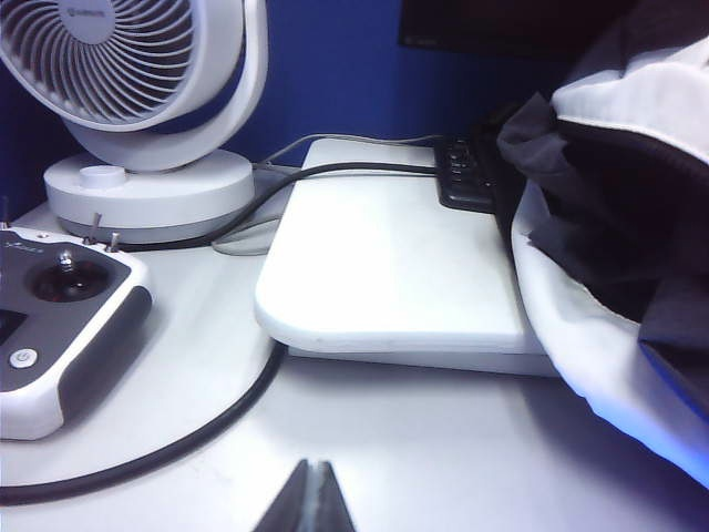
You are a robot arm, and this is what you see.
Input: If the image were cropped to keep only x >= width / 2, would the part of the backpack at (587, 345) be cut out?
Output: no
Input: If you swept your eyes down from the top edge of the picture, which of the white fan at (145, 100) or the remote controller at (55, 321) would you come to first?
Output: the white fan
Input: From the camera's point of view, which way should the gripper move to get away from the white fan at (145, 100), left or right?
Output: right
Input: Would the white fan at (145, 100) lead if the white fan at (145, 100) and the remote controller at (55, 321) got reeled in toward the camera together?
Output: no
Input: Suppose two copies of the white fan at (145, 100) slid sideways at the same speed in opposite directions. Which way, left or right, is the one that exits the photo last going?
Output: right
